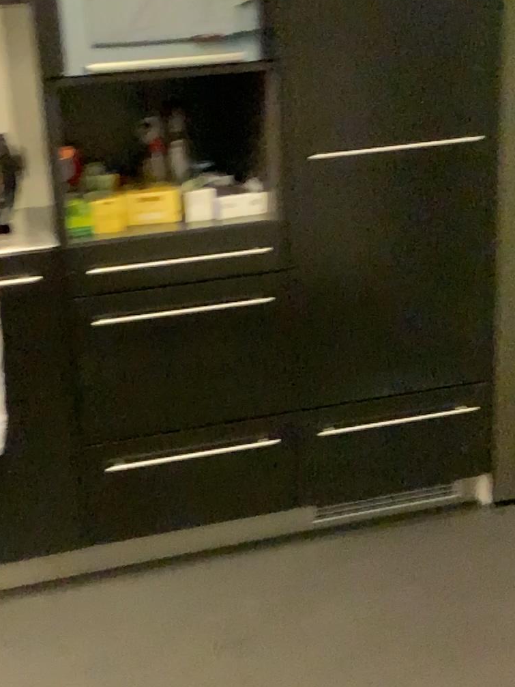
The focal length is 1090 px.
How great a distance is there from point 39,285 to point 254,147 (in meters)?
0.62

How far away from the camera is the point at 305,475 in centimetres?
295

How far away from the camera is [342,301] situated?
9.33ft

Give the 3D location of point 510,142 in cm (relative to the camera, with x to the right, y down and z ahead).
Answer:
(66, -52, 289)

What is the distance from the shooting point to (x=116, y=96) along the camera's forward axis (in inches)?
123

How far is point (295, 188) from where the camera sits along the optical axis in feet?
8.93

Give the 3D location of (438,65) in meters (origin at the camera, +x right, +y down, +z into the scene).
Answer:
(0.45, -0.69, 2.76)

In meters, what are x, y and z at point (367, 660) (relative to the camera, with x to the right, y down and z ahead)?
(0.24, 0.70, 2.44)

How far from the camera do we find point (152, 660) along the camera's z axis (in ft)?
8.07

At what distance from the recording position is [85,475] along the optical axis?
2712 millimetres

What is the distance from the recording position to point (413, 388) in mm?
2987

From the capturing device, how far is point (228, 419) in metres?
2.81

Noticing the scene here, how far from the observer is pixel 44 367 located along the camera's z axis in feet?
8.55
